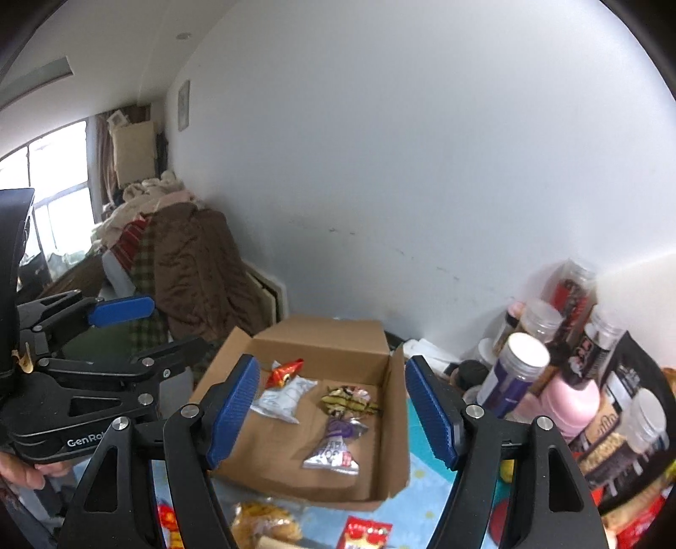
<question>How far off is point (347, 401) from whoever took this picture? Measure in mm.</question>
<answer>about 367 millimetres</answer>
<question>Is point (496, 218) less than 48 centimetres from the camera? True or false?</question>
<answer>true</answer>
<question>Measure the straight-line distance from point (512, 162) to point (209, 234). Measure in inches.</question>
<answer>about 32.9 inches</answer>
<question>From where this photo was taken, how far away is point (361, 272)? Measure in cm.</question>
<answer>about 63.6 centimetres</answer>
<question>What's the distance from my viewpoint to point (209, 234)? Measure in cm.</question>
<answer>about 77.6 centimetres</answer>
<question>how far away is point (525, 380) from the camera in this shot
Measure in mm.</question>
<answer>about 206 millimetres</answer>
